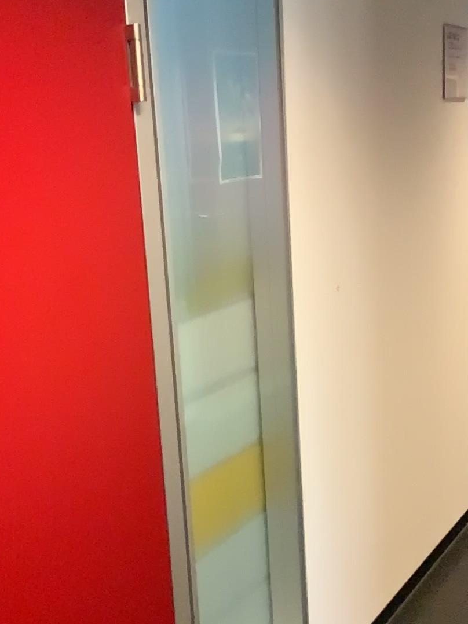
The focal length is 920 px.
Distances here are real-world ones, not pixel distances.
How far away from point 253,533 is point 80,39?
1.23 m

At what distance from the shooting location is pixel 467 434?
322 centimetres

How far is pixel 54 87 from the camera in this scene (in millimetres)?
1388

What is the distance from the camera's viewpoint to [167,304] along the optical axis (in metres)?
1.76

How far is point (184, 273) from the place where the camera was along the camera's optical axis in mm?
1899

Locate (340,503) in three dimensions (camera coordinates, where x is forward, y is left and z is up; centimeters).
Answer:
(232, -27, -48)

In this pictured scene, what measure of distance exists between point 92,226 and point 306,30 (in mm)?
842

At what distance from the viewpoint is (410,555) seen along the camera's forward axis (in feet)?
9.39

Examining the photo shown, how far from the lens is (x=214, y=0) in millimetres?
1900

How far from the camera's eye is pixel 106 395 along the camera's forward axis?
5.03 feet

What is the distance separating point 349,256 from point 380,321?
297 millimetres

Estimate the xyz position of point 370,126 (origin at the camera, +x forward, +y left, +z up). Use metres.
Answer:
(2.36, -0.35, 0.47)

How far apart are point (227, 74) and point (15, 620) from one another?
117 cm

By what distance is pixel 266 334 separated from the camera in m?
2.12

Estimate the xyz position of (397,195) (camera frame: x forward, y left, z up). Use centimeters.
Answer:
(257, -45, 32)

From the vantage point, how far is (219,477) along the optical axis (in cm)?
209
